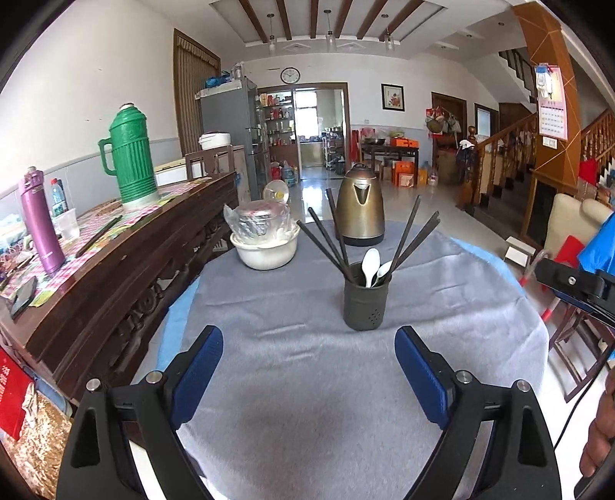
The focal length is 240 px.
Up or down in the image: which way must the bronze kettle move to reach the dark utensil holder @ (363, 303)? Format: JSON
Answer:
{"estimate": "down"}
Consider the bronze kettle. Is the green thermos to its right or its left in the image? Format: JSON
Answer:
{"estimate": "left"}
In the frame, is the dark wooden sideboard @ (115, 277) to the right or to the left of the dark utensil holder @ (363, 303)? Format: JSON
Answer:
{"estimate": "left"}
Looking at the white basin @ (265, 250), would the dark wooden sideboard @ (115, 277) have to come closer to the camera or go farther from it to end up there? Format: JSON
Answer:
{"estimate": "farther"}
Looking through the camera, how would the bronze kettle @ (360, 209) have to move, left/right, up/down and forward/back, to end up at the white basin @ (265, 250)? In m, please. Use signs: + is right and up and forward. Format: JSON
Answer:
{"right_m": -0.246, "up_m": -0.118, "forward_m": -0.076}
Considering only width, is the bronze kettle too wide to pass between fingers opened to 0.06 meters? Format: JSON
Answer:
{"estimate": true}
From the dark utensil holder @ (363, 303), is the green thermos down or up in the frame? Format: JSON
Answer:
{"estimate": "up"}
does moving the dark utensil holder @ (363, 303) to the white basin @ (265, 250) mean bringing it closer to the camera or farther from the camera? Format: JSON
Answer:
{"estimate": "farther"}
